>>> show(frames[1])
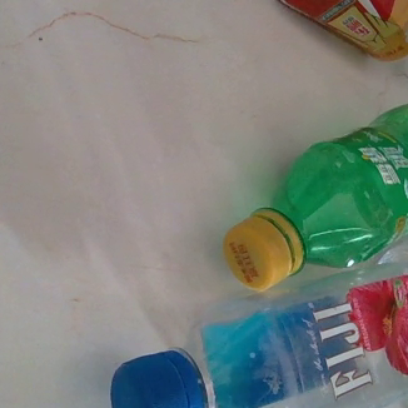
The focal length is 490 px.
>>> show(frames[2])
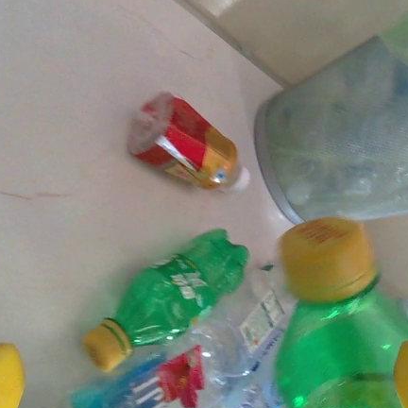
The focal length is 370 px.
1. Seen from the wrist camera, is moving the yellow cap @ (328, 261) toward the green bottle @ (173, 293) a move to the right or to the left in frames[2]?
Left
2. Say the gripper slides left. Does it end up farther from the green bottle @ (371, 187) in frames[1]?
Yes
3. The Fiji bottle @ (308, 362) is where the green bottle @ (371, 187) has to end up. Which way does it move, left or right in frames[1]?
Left
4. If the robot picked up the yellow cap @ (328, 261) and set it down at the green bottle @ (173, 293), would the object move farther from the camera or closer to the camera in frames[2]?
Farther
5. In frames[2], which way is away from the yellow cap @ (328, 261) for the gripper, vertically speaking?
Down
